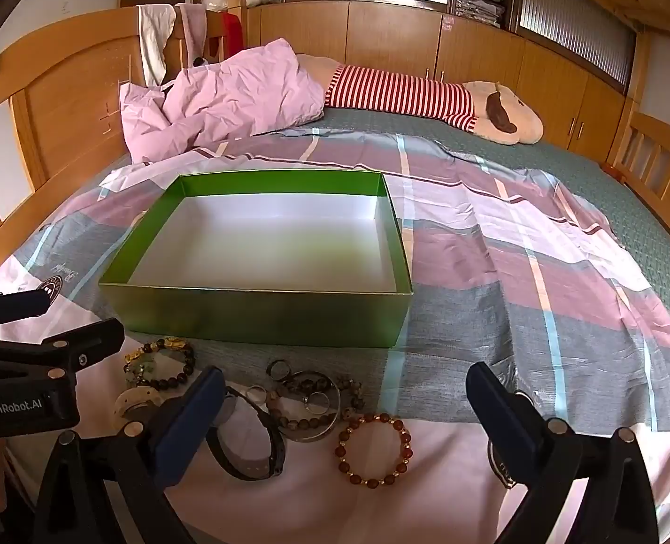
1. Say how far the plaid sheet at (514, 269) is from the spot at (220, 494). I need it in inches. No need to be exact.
16 in.
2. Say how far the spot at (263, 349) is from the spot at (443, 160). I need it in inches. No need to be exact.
22 in.
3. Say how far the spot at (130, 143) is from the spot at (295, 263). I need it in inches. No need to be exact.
22 in.
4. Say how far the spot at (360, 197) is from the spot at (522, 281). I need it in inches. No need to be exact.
9 in.
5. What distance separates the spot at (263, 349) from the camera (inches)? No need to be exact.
10 in.
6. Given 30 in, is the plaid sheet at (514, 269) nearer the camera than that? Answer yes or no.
Yes.
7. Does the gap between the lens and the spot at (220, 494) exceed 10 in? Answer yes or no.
No.
